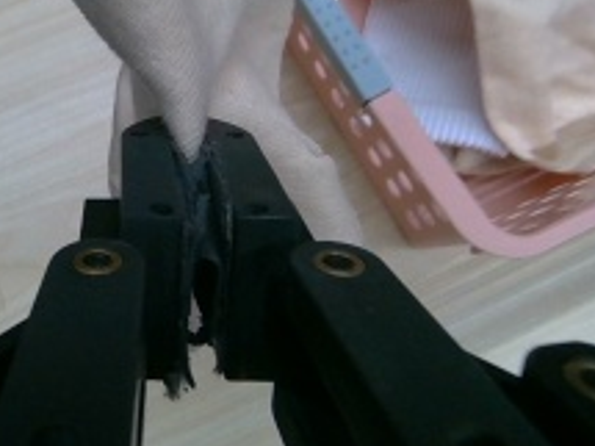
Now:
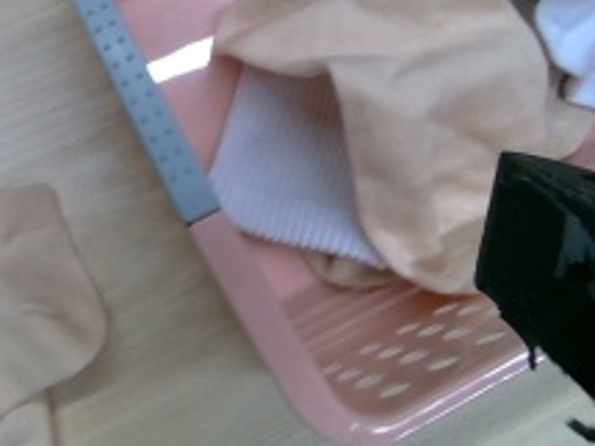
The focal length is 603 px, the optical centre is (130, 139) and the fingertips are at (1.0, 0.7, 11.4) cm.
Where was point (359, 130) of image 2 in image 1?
[489, 37]
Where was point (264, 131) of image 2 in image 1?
[393, 50]
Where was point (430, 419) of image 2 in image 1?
[565, 237]
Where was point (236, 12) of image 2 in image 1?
out of view
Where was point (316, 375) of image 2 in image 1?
[477, 209]
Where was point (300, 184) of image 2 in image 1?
[428, 92]
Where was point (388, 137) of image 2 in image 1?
[515, 41]
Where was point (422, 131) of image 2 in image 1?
[543, 36]
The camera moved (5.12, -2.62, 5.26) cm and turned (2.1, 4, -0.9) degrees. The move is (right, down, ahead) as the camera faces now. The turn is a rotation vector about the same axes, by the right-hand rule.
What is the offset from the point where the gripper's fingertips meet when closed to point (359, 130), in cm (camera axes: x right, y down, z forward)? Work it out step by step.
In image 1: (489, 37)
Lens distortion: small
With the camera's turn undone = (489, 37) rotated by (-2.1, -4, 0.9) degrees = (434, 68)
Parallax in x = 434 - 359 = 75 px
Pixels from centre = 434 - 130 = 304 px
Depth = (focal length * move right - pixels from centre * move ahead) / parallax = (603 * 5.12 - 304 * 5.26) / 75 = (3087.36 - 1599.04) / 75 = 1488.32 / 75 = 19.8 cm
Right of the camera = (x - centre x) * depth / focal length = (359 - 130) * 19.8 / 603 = 7.5 cm
Down from the camera = (y - centre y) * depth / focal length = (130 - 139) * 19.8 / 603 = -0.3 cm
Offset = (right, down, depth) - fingertips = (7.5, -0.3, 19.8) - (1.0, 0.7, 11.4) = (6.5, -1.0, 8.4) cm
Is that point where the fingertips would close? no
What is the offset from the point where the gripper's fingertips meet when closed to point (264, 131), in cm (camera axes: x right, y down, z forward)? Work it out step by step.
In image 1: (393, 50)
Lens distortion: small
With the camera's turn undone = (393, 50) rotated by (-2.1, -4, 0.9) degrees = (344, 78)
Parallax in x = 344 - 264 = 80 px
Pixels from centre = 344 - 130 = 214 px
Depth = (focal length * move right - pixels from centre * move ahead) / parallax = (603 * 5.12 - 214 * 5.26) / 80 = (3087.36 - 1125.64) / 80 = 1961.72 / 80 = 24.5 cm
Right of the camera = (x - centre x) * depth / focal length = (264 - 130) * 24.5 / 603 = 5.4 cm
Down from the camera = (y - centre y) * depth / focal length = (131 - 139) * 24.5 / 603 = -0.3 cm
Offset = (right, down, depth) - fingertips = (5.4, -0.3, 24.5) - (1.0, 0.7, 11.4) = (4.4, -1.0, 13.1) cm
Is that point where the fingertips would close? no
